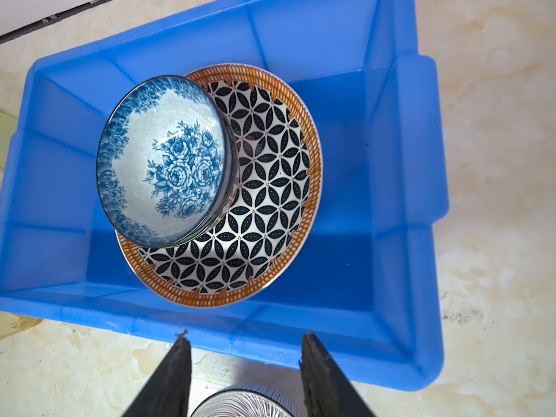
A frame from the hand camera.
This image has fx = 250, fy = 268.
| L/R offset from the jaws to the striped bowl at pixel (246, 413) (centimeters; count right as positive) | +0.3 |
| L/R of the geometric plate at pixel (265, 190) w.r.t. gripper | right |
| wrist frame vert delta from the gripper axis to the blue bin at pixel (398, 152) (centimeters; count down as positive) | -5.0 |
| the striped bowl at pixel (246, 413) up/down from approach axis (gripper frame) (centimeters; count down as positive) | +12.8 |
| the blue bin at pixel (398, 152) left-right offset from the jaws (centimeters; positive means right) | +9.1 |
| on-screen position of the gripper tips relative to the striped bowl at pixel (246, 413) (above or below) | above |
